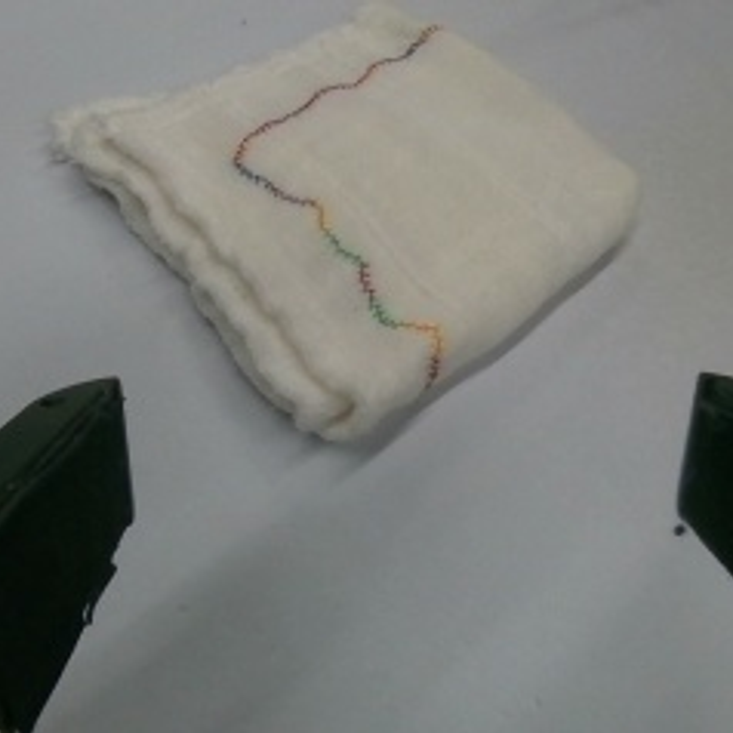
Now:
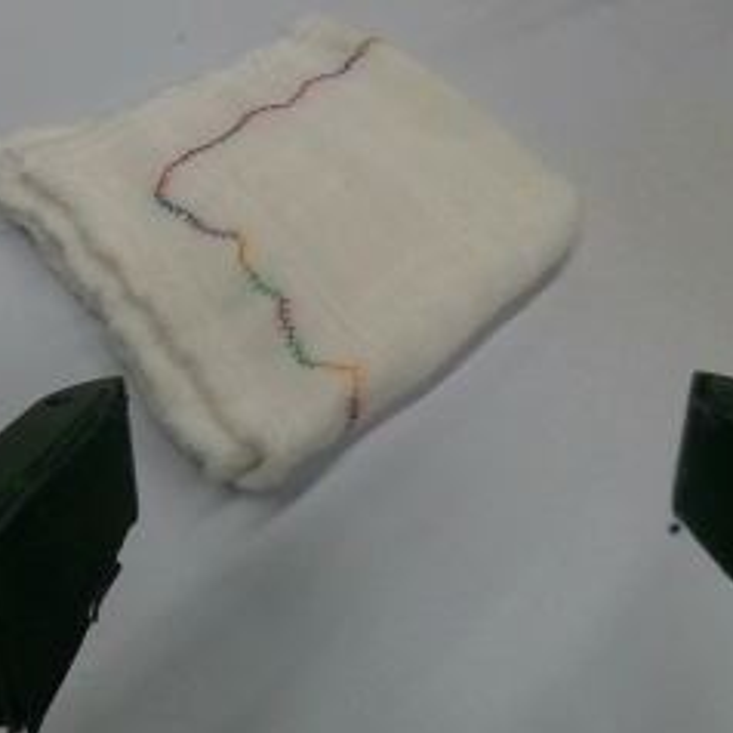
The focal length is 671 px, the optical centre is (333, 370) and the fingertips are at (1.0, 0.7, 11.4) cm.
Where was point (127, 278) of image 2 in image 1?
[212, 238]
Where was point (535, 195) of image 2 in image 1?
[597, 176]
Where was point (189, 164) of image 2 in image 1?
[265, 136]
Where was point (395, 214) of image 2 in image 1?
[466, 188]
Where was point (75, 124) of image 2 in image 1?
[152, 96]
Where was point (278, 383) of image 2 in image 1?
[363, 340]
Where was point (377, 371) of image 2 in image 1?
[456, 332]
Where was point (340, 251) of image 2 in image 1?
[414, 220]
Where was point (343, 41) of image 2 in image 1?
[406, 28]
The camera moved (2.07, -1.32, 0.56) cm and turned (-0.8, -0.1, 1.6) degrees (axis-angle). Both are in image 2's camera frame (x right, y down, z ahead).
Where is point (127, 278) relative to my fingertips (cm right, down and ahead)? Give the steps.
Match in image 1: (212, 238)
Lens distortion: small
With the camera's turn undone = (212, 238) rotated by (0.8, 0.1, -1.6) degrees = (209, 232)
Shift in x = 209 - 127 = 82 px
Pixels from centre = 209 - 333 = -124 px
Depth = (focal length * move right - pixels from centre * move ahead) / shift = (671 * 2.07 - (-124) * 0.56) / 82 = (1388.97 - (-69.44)) / 82 = 1458.41 / 82 = 17.8 cm
Right of the camera = (x - centre x) * depth / focal length = (127 - 333) * 17.8 / 671 = -5.5 cm
Down from the camera = (y - centre y) * depth / focal length = (278 - 370) * 17.8 / 671 = -2.4 cm
Offset = (right, down, depth) - fingertips = (-5.5, -2.4, 17.8) - (1.0, 0.7, 11.4) = (-6.5, -3.1, 6.4) cm
Between the fingers? no
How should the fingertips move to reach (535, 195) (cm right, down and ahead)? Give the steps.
Match in image 1: (597, 176)
Lens distortion: small
With the camera's turn undone = (597, 176) rotated by (0.8, 0.1, -1.6) degrees = (594, 158)
Shift in x = 594 - 535 = 59 px
Pixels from centre = 594 - 333 = 261 px
Depth = (focal length * move right - pixels from centre * move ahead) / shift = (671 * 2.07 - 261 * 0.56) / 59 = (1388.97 - 146.16) / 59 = 1242.81 / 59 = 21.1 cm
Right of the camera = (x - centre x) * depth / focal length = (535 - 333) * 21.1 / 671 = 6.4 cm
Down from the camera = (y - centre y) * depth / focal length = (195 - 370) * 21.1 / 671 = -5.5 cm
Offset = (right, down, depth) - fingertips = (6.4, -5.5, 21.1) - (1.0, 0.7, 11.4) = (5.4, -6.2, 9.7) cm
Between the fingers? no
